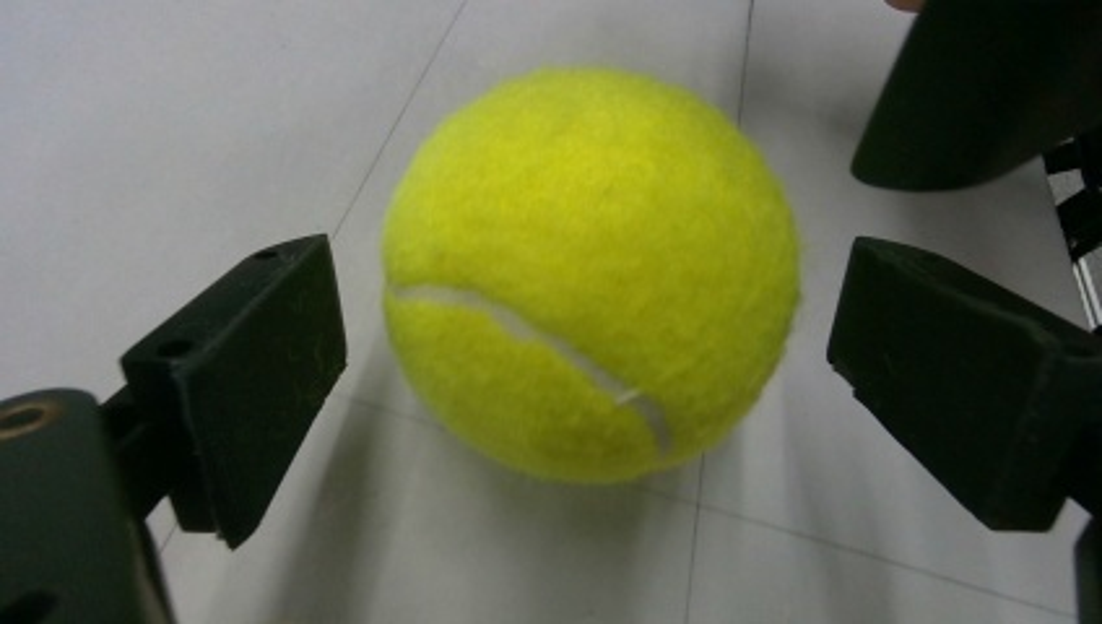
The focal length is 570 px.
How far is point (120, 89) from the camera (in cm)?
14.0
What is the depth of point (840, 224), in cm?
16.3
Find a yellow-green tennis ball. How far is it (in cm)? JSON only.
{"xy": [591, 263], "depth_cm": 6.6}
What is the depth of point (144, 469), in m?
0.054
